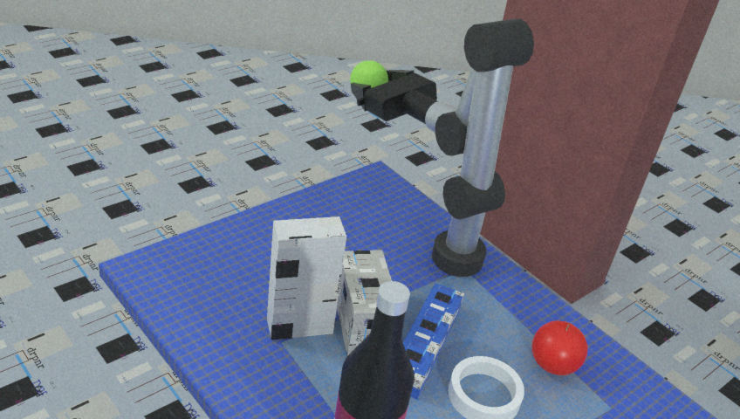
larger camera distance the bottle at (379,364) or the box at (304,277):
the box
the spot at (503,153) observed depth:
2.54 metres
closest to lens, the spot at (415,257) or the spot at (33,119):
the spot at (415,257)
